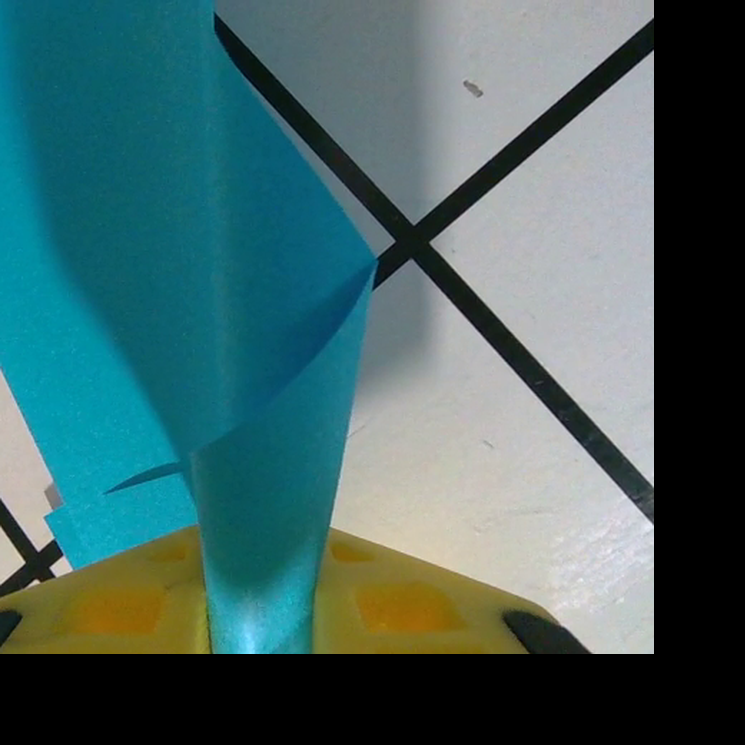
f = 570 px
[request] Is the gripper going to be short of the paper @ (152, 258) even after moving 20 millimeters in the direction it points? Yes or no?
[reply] Yes
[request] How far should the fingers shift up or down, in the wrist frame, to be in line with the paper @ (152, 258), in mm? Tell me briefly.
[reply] Jog 40 millimeters up.
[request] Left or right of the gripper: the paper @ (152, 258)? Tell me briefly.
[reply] Hmm, left.
